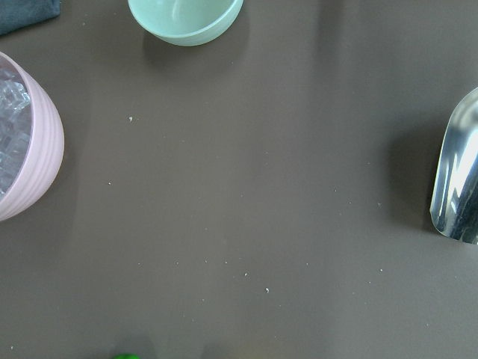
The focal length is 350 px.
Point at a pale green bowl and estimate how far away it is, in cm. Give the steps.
Location: (184, 22)
Endpoints: (138, 23), (231, 23)
Apparent size = 231 - 138 = 93 px
Actual size ≈ 10.1 cm
Distance = focal length * actual size / apparent size = 350 * 10.1 / 93 = 38.0 cm
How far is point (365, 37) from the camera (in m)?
0.375
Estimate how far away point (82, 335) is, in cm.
39.2
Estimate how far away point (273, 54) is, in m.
0.395
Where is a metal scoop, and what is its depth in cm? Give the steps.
Location: (453, 207)
Endpoints: (454, 109), (454, 238)
Apparent size = 238 - 109 = 129 px
Actual size ≈ 11.9 cm
Distance = focal length * actual size / apparent size = 350 * 11.9 / 129 = 32.3 cm
